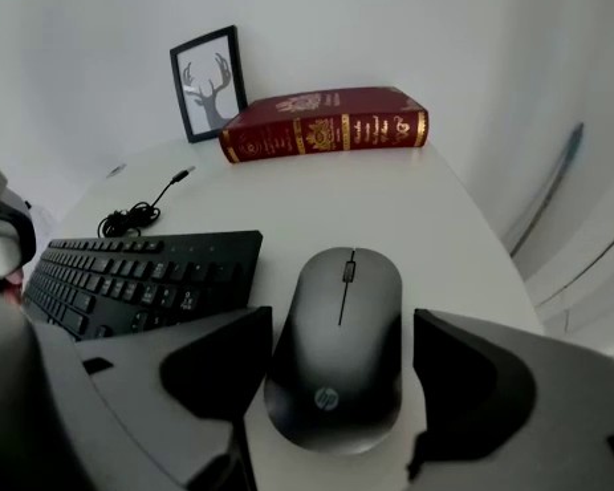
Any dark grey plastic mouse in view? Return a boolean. true
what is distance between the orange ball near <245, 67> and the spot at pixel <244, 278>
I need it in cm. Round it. I can't answer that: there isn't an orange ball in the photo.
